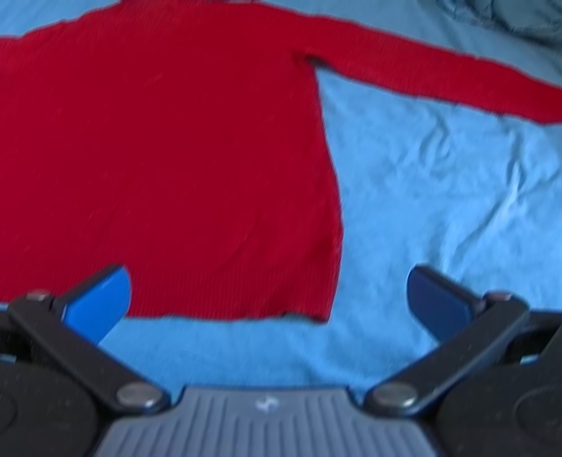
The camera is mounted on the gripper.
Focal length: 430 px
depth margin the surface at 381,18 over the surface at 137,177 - 26.6 centimeters
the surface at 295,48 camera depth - 52.3 centimeters
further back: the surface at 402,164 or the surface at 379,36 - The surface at 379,36
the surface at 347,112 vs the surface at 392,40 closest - The surface at 347,112
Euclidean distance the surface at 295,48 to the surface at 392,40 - 15.3 centimeters
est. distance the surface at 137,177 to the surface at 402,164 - 24.9 centimeters
